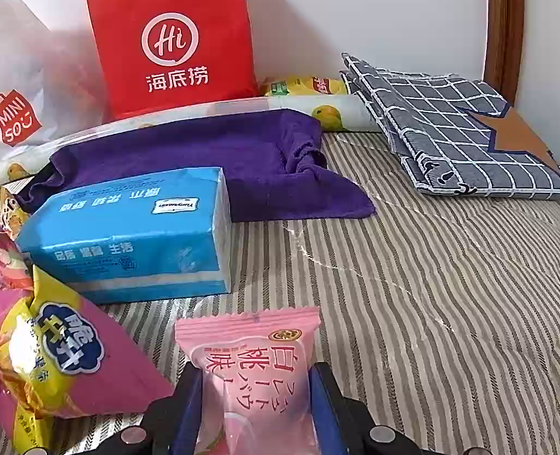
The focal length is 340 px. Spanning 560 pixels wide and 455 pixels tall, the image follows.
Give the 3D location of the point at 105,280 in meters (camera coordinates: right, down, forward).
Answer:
(-0.112, 0.031, 0.193)

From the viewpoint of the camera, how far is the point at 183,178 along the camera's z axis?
0.223 metres

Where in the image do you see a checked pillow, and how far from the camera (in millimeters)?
(453, 125), 390 millimeters

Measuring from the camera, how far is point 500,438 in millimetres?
120

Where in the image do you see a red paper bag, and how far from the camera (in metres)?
(174, 54), 0.426 metres

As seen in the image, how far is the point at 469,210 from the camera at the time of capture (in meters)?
0.295

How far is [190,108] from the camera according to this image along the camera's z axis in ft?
1.432

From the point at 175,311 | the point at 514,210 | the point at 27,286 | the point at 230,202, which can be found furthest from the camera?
the point at 514,210

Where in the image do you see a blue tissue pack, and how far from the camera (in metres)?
[130, 240], 0.178 metres

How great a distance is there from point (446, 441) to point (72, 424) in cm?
19.7

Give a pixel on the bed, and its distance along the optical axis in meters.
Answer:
(480,289), 0.209 meters

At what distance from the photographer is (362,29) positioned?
510 mm

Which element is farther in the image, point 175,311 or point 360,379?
point 175,311

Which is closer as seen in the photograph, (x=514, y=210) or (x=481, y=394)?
(x=481, y=394)

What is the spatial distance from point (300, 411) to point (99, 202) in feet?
0.610

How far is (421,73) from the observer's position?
511 millimetres

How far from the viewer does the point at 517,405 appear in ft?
0.437

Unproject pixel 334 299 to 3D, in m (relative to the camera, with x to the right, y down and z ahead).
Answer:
(0.035, 0.044, 0.206)

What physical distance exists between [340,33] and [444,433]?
23.16 inches

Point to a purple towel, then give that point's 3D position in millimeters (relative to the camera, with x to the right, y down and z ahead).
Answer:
(218, 158), at (-70, -81, 382)

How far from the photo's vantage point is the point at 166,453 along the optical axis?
0.202 feet

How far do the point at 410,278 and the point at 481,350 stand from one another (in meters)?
0.071

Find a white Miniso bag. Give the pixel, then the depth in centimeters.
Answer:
[5,87], 36.4 centimeters
